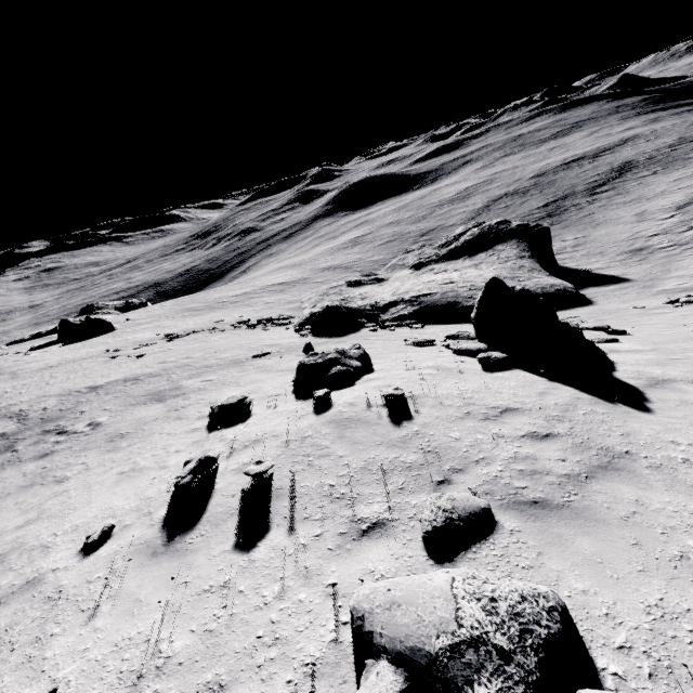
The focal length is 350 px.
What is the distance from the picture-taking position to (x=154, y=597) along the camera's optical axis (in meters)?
4.70

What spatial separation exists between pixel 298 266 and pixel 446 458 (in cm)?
6616

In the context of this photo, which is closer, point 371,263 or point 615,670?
point 615,670

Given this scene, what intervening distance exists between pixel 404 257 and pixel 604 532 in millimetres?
42766

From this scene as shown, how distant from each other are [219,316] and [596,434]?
1504 inches

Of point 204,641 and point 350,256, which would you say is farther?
point 350,256

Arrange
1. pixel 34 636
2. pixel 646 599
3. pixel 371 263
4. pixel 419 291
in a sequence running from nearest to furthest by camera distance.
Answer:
1. pixel 646 599
2. pixel 34 636
3. pixel 419 291
4. pixel 371 263

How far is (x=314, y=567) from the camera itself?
4.55 m

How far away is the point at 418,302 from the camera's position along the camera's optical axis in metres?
25.1

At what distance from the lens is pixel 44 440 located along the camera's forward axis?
13602 mm

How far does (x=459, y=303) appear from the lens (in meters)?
23.4

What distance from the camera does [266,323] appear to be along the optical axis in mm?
32188

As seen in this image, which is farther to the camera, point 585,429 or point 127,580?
point 585,429

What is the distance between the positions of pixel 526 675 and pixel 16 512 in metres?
12.0

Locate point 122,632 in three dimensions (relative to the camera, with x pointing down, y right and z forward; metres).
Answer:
(3.50, -2.73, 4.23)

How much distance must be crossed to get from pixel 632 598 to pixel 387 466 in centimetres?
357

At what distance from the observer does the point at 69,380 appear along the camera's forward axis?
2147 cm

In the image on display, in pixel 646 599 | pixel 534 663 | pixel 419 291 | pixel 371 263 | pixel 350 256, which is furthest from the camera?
pixel 350 256

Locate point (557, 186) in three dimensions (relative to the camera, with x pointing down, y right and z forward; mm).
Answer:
(-27757, 36602, 60219)

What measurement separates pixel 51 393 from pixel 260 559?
21.2m

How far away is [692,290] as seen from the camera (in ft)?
66.5

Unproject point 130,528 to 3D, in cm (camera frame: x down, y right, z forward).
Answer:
(333, -394, 632)

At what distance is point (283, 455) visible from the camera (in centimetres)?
726
